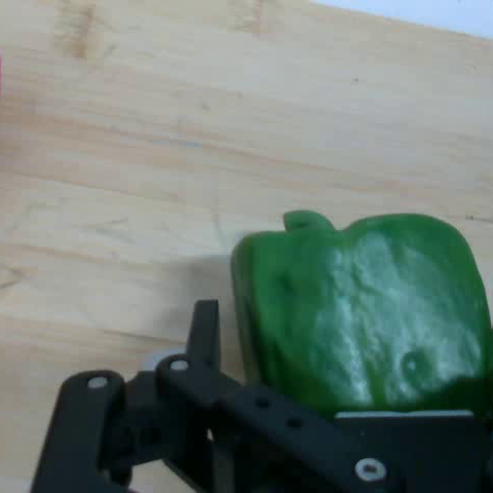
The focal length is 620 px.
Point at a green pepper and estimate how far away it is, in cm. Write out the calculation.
Pixel: (365, 317)
Endpoints: (236, 313), (488, 315)
Size in pixels = sqrt((488 - 236)^2 + (315 - 313)^2) = 252 px
Real size ≈ 6.9 cm
Distance = focal length * real size / size in pixels = 620 * 6.9 / 252 = 17.0 cm
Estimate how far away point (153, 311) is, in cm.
20.7
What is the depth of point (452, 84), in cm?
24.4
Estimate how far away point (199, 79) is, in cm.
23.2
